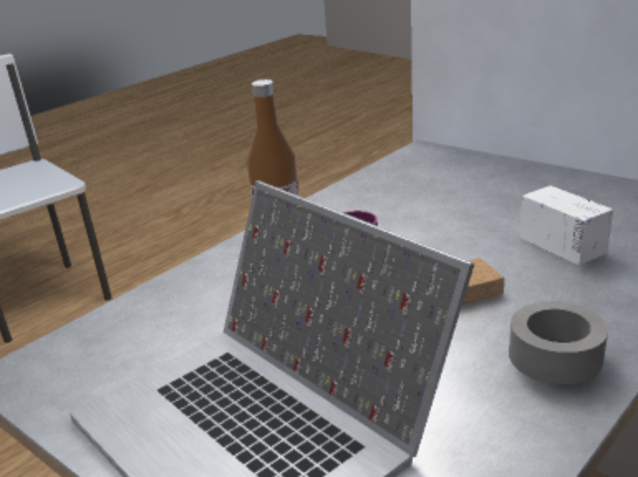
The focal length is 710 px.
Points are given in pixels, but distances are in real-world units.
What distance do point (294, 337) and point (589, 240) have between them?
50.6 cm

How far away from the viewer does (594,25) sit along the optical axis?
4.379 feet

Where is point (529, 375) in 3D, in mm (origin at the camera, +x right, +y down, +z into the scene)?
(260, 169, 875)

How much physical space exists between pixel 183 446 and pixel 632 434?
3.962 feet

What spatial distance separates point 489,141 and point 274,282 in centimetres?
81.6

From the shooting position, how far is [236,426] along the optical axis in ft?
2.68

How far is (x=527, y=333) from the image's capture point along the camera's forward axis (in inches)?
34.53

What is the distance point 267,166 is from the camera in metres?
1.08

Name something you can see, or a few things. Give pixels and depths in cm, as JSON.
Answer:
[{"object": "box", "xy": [565, 224], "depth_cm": 111.1}, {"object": "laptop", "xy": [289, 388], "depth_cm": 87.3}]

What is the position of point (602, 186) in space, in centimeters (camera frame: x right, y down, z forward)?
(53.7, -9.8, 137.2)

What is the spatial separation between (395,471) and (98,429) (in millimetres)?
355

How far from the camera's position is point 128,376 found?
0.94 meters

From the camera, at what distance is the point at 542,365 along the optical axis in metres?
0.86

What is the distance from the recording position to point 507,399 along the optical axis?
84.1 centimetres

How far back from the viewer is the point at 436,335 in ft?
2.42
